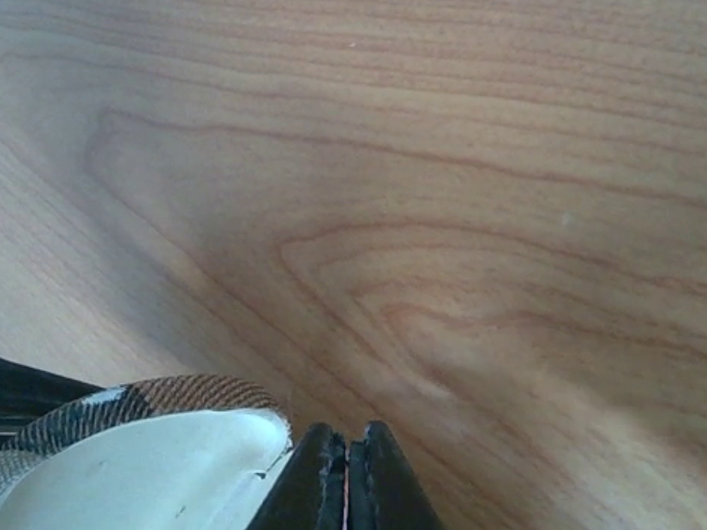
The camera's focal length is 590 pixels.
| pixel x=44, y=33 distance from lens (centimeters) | 21 |
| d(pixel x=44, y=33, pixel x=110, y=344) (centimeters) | 12 |
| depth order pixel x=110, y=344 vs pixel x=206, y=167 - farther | pixel x=110, y=344 |
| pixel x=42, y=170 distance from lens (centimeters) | 21 |
